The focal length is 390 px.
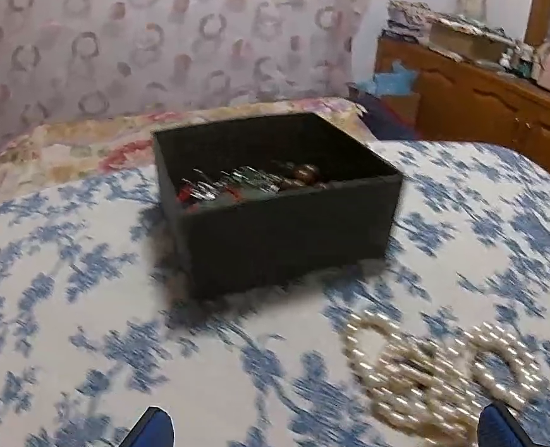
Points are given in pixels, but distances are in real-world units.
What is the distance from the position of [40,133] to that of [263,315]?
1294 mm

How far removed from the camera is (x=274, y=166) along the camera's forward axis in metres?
0.315

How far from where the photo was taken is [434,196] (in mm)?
318

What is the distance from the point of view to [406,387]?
15.1 cm

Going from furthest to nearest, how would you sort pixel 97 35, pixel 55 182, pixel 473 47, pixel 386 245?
pixel 97 35, pixel 473 47, pixel 55 182, pixel 386 245

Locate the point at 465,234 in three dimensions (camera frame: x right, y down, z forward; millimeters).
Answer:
(143, 5, 270)

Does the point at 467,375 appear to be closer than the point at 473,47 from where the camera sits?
Yes

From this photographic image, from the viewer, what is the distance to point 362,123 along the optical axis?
4.230 feet

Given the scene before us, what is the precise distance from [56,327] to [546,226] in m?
0.388

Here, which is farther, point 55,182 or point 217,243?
point 55,182

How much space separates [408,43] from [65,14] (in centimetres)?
178.3

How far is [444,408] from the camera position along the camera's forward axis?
0.455 ft

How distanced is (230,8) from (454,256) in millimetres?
1981

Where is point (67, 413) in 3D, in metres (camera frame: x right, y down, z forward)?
(-0.099, 0.081, 0.145)

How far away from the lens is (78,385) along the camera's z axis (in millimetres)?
158

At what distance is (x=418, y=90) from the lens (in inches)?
73.26

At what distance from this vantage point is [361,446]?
0.136m

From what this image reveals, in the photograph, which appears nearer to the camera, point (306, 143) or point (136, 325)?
point (136, 325)

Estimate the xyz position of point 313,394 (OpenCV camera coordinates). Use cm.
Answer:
(1.6, 7.5, 15.8)

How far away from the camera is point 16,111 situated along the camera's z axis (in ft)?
5.504

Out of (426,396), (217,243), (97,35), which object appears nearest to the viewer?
(426,396)

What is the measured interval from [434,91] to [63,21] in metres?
1.874

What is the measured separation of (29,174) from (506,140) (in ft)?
5.578
